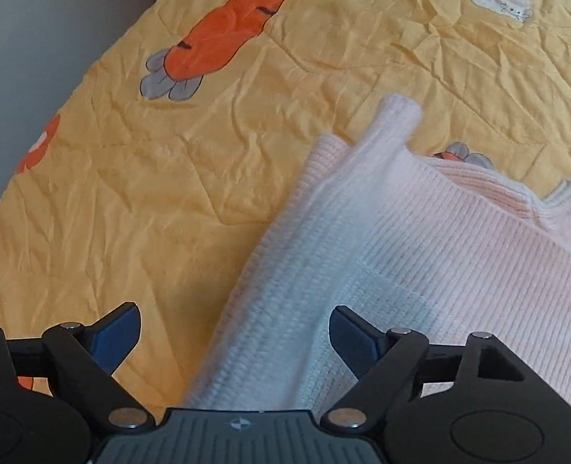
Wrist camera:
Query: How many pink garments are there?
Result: One
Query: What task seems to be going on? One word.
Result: Folding
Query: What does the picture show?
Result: A pale pink ribbed garment lies on a yellow quilted cover with orange and grey shapes, with black gripper parts at the bottom of the view.
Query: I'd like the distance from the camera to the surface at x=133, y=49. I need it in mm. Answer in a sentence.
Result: The depth at the surface at x=133, y=49 is 359 millimetres.
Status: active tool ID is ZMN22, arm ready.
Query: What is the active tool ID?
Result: ZMN22
